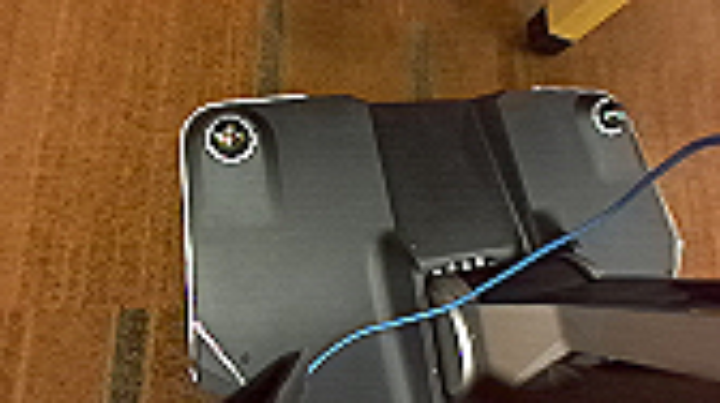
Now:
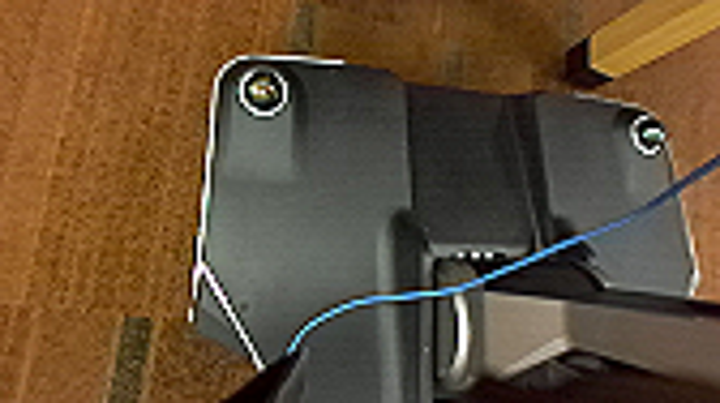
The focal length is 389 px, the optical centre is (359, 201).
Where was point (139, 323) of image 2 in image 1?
[134, 315]
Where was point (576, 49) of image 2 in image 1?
[535, 18]
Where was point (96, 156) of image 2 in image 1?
[79, 153]
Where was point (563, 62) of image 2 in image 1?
[525, 32]
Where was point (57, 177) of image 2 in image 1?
[42, 178]
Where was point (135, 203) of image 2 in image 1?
[121, 196]
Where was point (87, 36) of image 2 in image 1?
[63, 39]
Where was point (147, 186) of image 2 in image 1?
[132, 179]
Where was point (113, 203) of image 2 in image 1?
[99, 199]
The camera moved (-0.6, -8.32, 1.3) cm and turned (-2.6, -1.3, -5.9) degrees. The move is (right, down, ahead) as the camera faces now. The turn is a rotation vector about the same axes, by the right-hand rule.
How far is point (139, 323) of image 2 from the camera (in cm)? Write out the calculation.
In image 1: (134, 315)
Lens distortion: small
Corrected for the turn = (134, 315) rotated by (2.6, 1.3, 5.9) degrees = (139, 272)
Shift in y = 272 - 323 = -51 px
Pixels from centre = 272 - 201 = 71 px
Depth = (focal length * move down - pixels from centre * move ahead) / shift = (389 * (-8.32) - 71 * 1.3) / (-51) = (-3236.48 - 92.3) / (-51) = -3328.78 / (-51) = 65.3 cm
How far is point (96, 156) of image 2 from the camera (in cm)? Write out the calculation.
In image 1: (79, 153)
Lens distortion: small
Corrected for the turn = (79, 153) rotated by (2.6, 1.3, 5.9) degrees = (97, 108)
Shift in y = 108 - 156 = -48 px
Pixels from centre = 108 - 201 = -93 px
Depth = (focal length * move down - pixels from centre * move ahead) / shift = (389 * (-8.32) - (-93) * 1.3) / (-48) = (-3236.48 - (-120.9)) / (-48) = -3115.58 / (-48) = 64.9 cm
